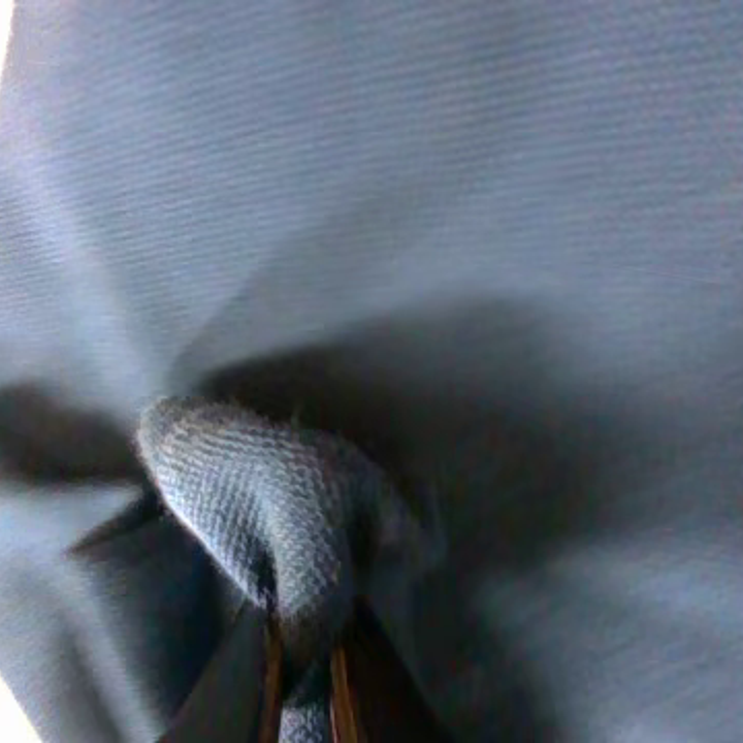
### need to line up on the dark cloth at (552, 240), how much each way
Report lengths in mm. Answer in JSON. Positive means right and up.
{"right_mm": 29, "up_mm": 51}

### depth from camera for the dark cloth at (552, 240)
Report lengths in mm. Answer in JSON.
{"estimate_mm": 82}

